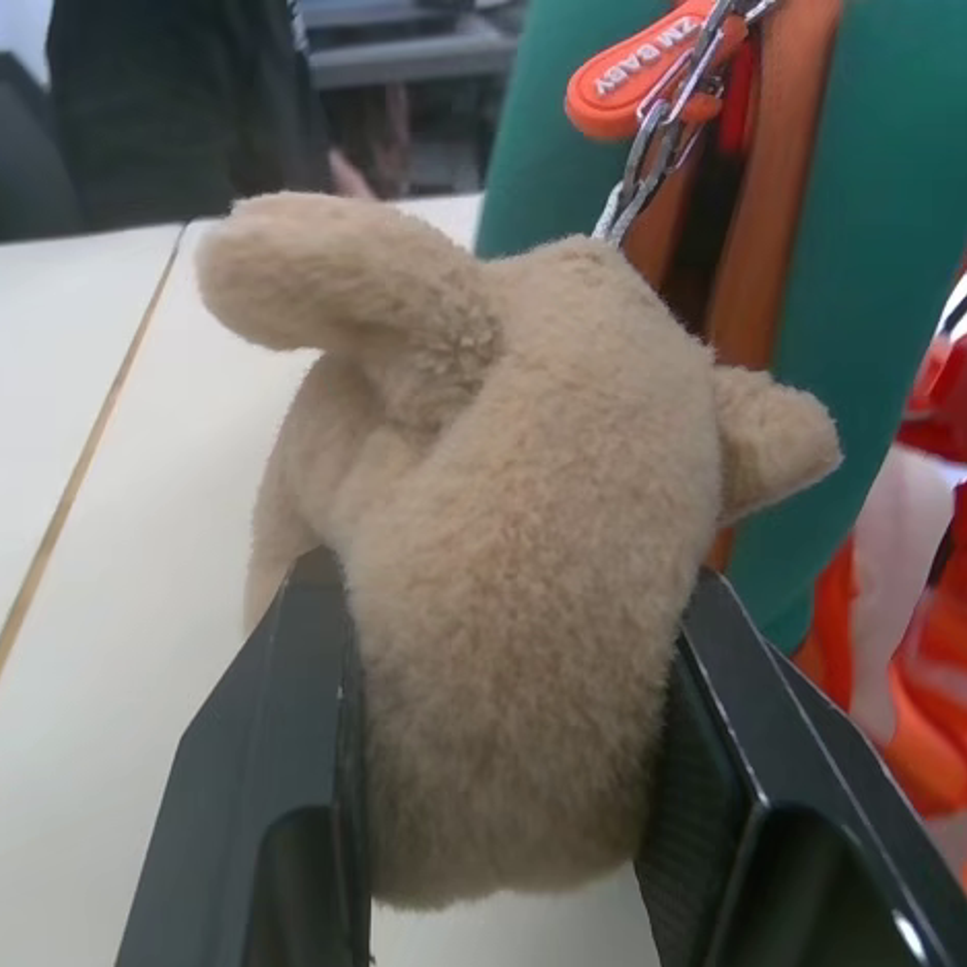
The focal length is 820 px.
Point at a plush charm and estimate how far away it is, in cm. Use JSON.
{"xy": [510, 598], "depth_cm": 6.7}
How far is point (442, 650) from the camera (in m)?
0.067
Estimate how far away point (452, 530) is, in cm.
7.0
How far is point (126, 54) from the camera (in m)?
0.855
